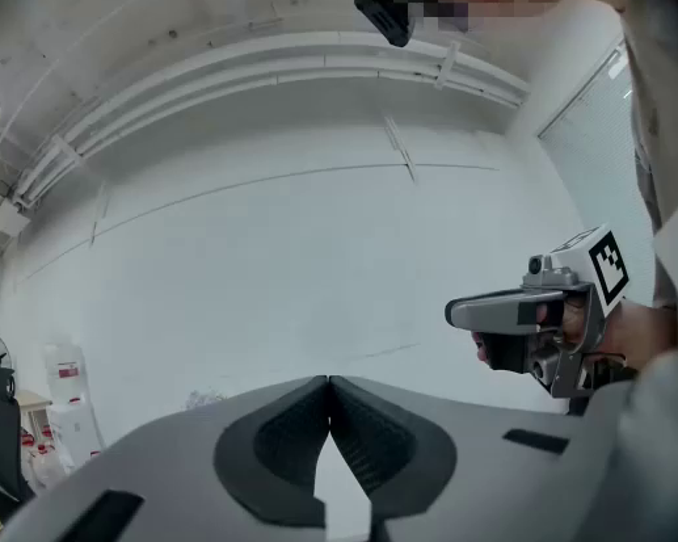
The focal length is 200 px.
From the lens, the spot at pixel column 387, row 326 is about 91.8 cm away.
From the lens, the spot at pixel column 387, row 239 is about 104.1 cm away.
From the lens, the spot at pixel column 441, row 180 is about 118.4 cm away.
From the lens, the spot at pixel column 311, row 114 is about 127.9 cm away.
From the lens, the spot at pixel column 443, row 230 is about 108.4 cm away.
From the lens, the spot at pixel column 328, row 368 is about 84.6 cm away.
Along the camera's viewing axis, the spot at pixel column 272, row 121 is 124.2 cm out.
